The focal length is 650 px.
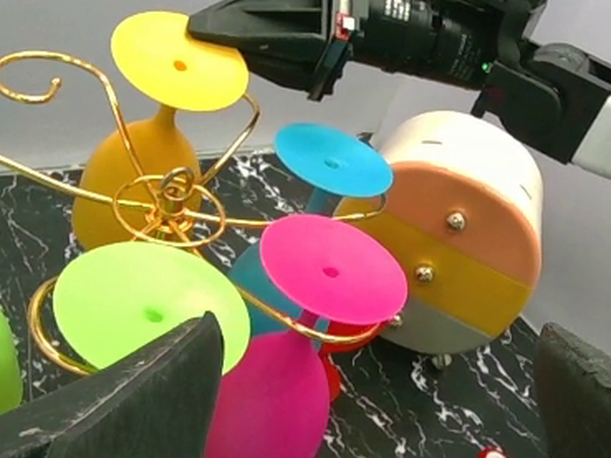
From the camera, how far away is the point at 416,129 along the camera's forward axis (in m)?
0.729

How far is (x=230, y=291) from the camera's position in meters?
0.281

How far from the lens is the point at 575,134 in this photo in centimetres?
40.2

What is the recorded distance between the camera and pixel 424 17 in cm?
41.6

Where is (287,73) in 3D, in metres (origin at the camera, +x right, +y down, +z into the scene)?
(-0.010, -0.098, 0.416)

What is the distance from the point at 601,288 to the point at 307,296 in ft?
2.296

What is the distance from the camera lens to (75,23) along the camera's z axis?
0.760m

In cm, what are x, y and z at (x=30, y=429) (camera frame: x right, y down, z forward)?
(-3.5, 2.6, 8.7)

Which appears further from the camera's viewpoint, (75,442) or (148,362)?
(148,362)

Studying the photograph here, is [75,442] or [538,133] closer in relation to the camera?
[75,442]

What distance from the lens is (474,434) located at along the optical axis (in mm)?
716

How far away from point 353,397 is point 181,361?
23.75 inches

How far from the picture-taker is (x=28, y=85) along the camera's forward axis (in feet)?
2.548

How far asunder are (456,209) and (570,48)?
242 mm

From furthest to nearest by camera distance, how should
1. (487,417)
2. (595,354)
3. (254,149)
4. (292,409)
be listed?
(254,149) > (487,417) > (292,409) > (595,354)

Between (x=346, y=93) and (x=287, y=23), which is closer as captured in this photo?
(x=287, y=23)

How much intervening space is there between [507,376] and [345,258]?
0.570 meters

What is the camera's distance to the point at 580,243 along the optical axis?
870mm

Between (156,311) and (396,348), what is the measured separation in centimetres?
55.7

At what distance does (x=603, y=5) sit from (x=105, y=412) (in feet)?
2.853

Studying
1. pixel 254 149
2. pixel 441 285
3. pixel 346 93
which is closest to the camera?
pixel 441 285

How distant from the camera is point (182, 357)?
0.412ft

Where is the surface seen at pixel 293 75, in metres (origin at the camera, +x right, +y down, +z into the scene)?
(-0.006, -0.097, 0.417)
